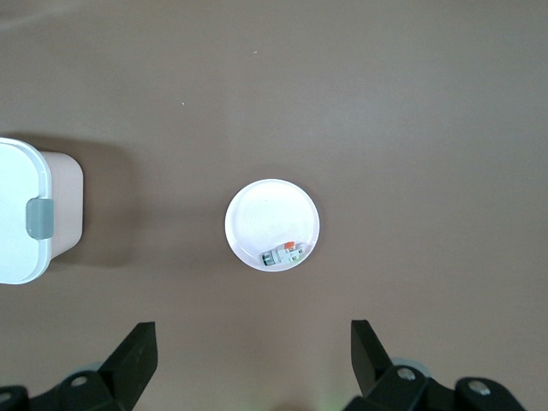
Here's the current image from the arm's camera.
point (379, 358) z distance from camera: 115 mm.
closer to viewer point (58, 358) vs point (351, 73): Point (351, 73).
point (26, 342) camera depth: 724 mm.
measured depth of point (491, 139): 621 mm.
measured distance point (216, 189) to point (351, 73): 339 mm.
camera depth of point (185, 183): 658 mm.
